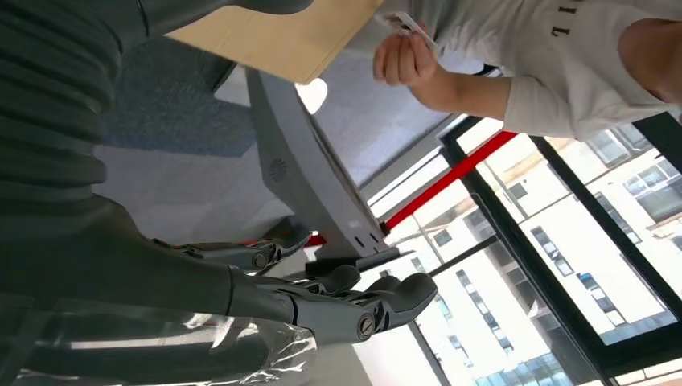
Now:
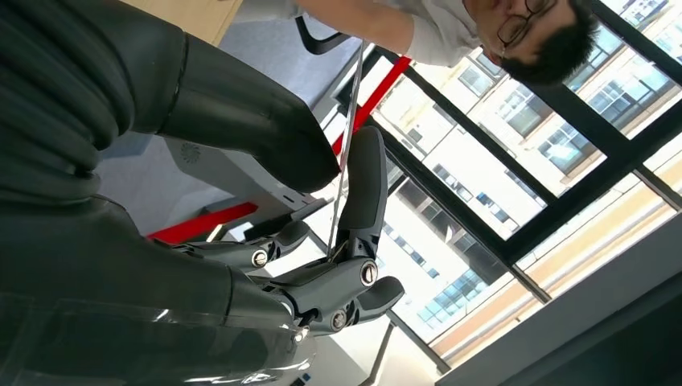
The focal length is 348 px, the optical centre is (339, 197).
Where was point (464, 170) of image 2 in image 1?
[569, 242]
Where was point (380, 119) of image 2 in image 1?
[482, 168]
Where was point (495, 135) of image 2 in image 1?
[617, 211]
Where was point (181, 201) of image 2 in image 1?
[265, 205]
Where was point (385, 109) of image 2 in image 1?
[492, 160]
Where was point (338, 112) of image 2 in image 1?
[439, 154]
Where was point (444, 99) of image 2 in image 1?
[560, 161]
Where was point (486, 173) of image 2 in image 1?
[596, 252]
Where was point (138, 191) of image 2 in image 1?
[229, 189]
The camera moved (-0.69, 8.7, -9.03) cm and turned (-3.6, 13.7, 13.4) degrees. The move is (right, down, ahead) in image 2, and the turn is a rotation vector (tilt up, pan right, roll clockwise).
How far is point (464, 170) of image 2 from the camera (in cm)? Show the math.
Same point in image 1: (569, 242)
Lens distortion: small
Corrected for the turn = (569, 242) rotated by (3.6, -13.7, -13.4) degrees = (465, 177)
Shift in y = 177 - 170 = 7 px, too small to triangulate
Depth by eye ≈ 376.8 cm
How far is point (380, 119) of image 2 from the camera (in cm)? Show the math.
Same point in image 1: (482, 168)
Lens distortion: small
Corrected for the turn = (482, 168) rotated by (3.6, -13.7, -13.4) degrees = (381, 127)
Shift in y = 127 - 119 = 8 px, too small to triangulate
Depth by eye ≈ 399.6 cm
